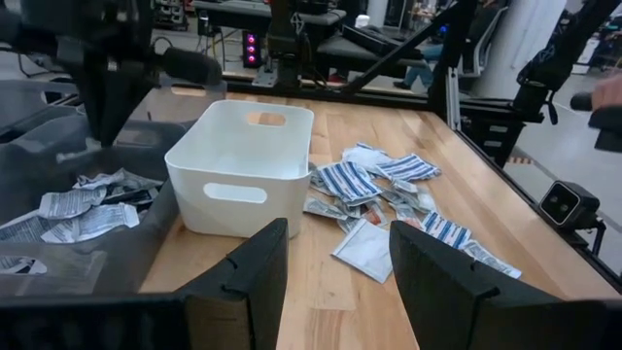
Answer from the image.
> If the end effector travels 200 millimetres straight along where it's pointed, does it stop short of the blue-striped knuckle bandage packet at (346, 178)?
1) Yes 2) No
1
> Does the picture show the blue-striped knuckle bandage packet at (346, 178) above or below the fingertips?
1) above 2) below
1
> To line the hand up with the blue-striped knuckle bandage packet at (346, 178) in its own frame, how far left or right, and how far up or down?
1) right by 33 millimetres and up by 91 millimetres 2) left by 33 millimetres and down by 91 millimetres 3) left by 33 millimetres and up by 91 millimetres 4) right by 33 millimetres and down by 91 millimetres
4
